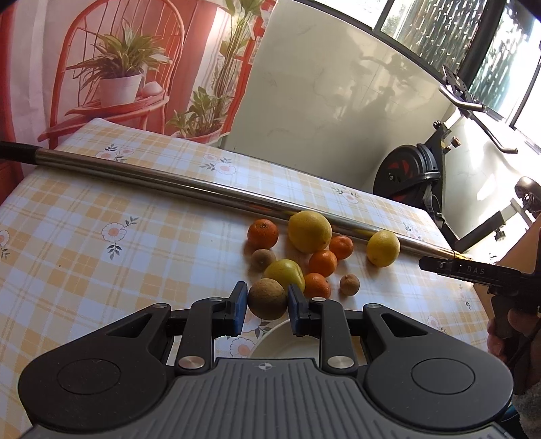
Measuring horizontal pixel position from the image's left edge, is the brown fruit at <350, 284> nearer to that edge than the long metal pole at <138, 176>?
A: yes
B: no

B

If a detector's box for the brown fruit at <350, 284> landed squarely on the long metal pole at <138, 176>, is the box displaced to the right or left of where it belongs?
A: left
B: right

A

